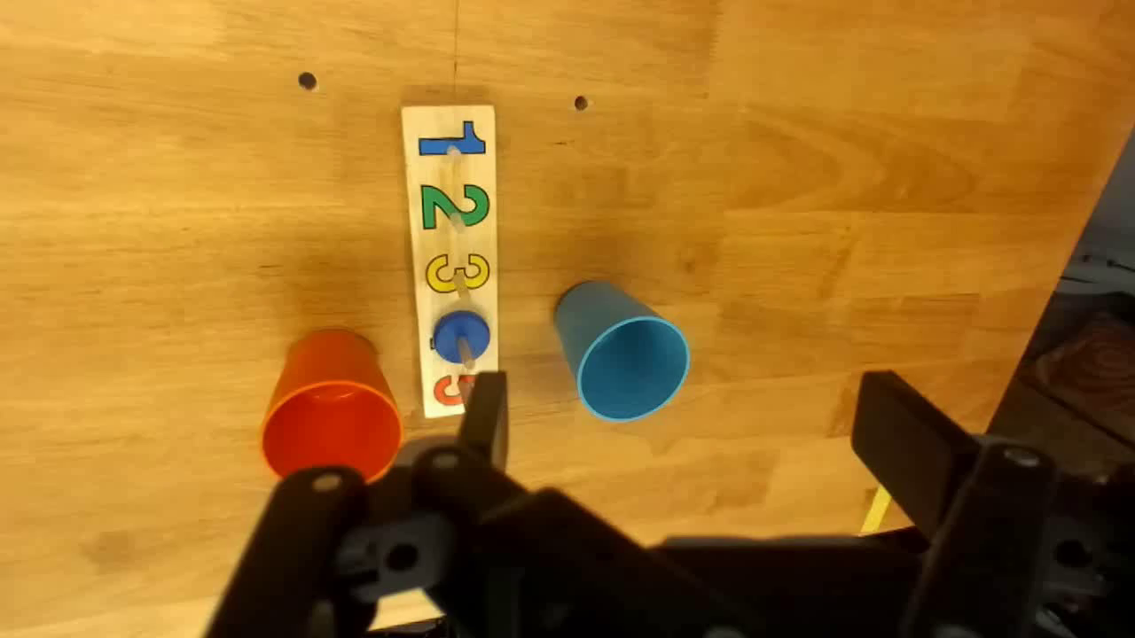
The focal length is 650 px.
Sweeping the blue disc closer to the blue cup: fingers go on which side of the blue disc, right or left, in the camera view?
left
On a slide of this picture viewed from its reverse side, which way from the blue disc is the blue cup, right or left?
left
